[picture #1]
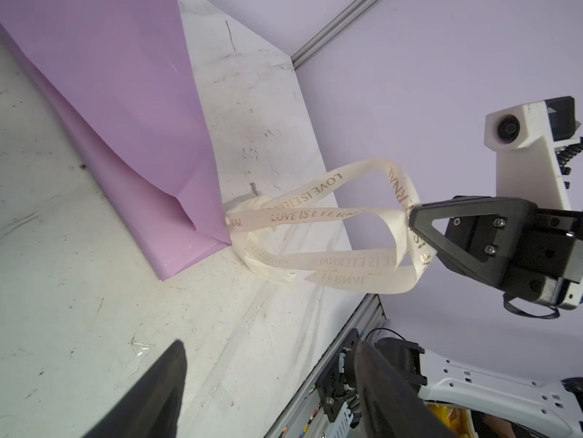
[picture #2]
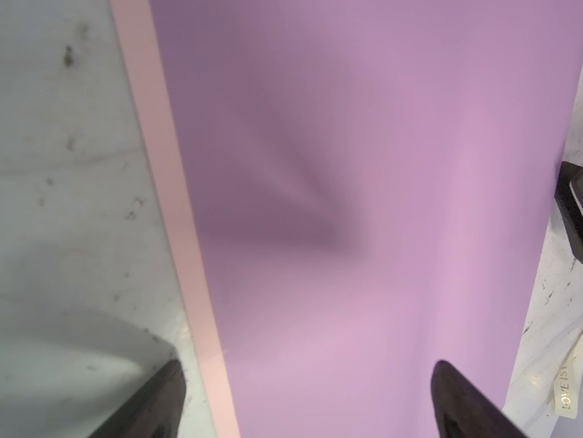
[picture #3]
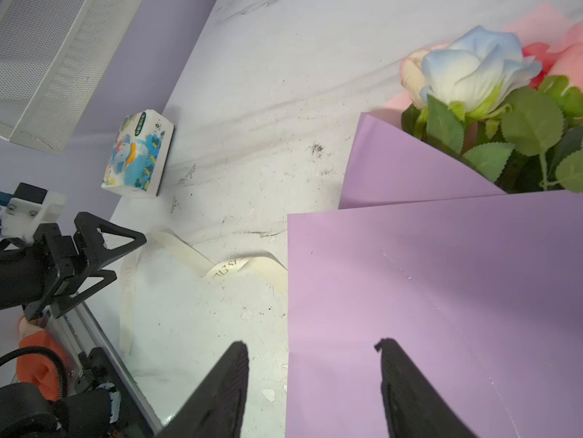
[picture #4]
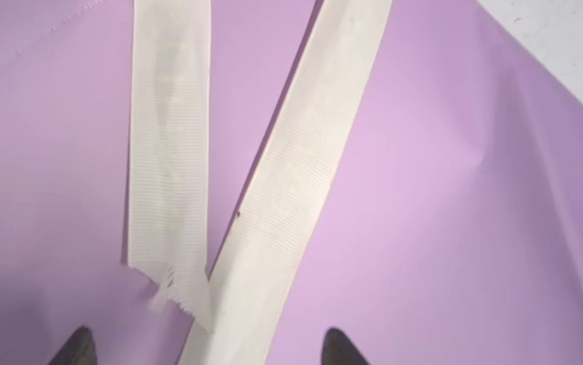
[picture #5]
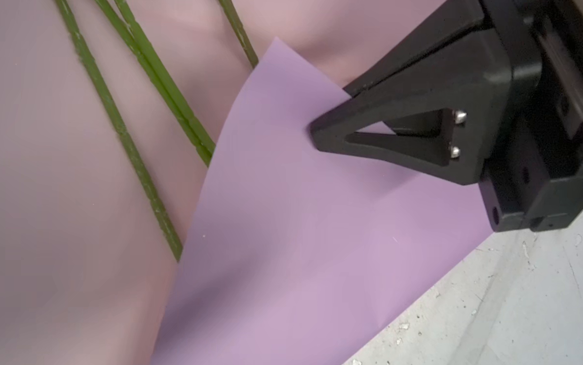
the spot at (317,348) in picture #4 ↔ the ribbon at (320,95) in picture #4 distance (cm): 8.6
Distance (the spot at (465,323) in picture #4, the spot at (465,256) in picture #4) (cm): 2.4
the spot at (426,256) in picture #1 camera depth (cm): 21.6
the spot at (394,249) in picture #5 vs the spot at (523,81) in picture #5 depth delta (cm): 10.4
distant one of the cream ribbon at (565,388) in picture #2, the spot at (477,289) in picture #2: cream ribbon at (565,388) in picture #2
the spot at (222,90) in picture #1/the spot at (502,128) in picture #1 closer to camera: spot at (502,128) in picture #1
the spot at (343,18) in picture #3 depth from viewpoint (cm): 35.5
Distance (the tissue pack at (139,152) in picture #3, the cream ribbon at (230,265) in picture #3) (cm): 26.1
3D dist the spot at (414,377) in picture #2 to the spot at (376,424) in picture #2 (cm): 3.6
